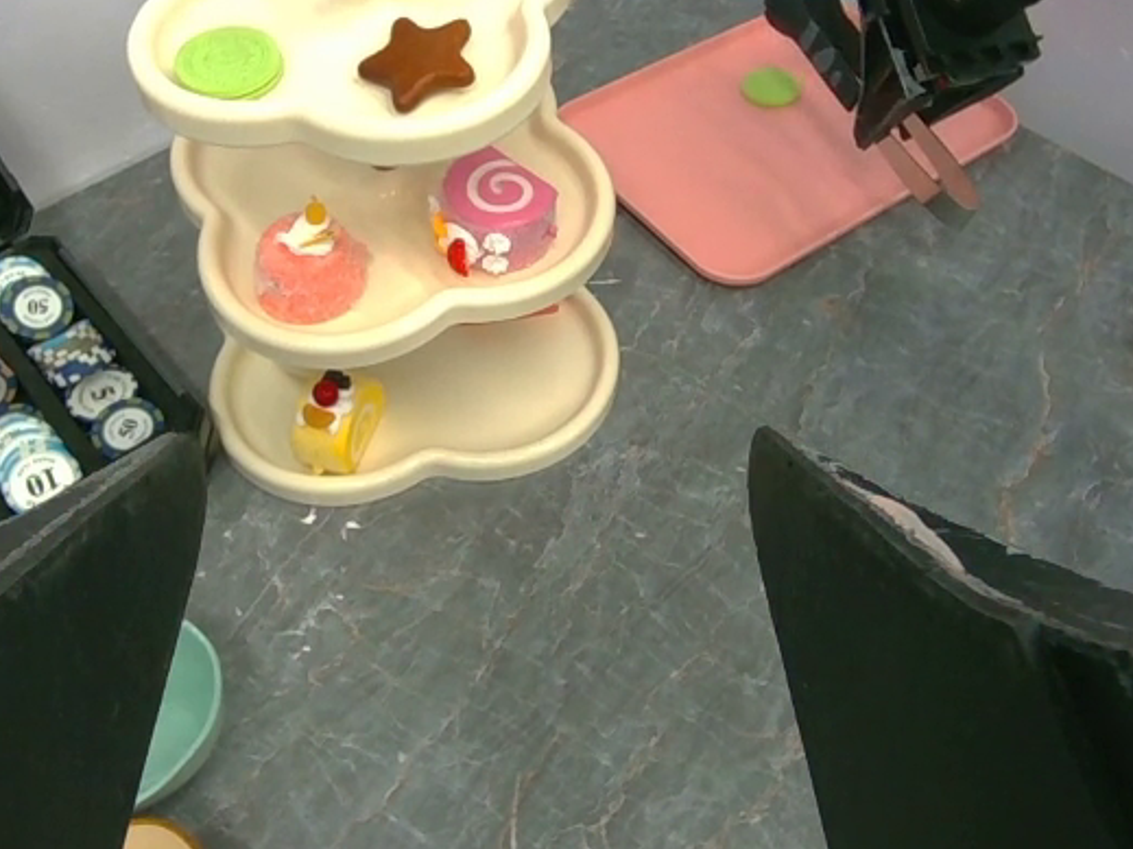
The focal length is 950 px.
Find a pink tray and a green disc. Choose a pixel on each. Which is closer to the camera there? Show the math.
Pink tray: pixel (749, 182), depth ≈ 68.3 cm
Green disc: pixel (228, 62), depth ≈ 39.3 cm
Comparison: 39.3 < 68.3
Closer to the camera: green disc
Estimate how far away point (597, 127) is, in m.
0.72
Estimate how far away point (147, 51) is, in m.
0.40
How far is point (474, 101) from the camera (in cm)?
38.2
